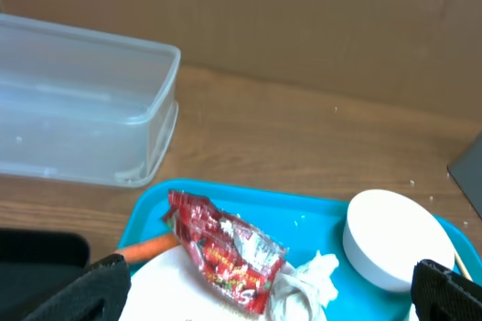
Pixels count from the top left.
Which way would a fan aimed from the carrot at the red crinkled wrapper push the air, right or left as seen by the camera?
right
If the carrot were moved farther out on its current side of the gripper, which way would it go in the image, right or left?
left
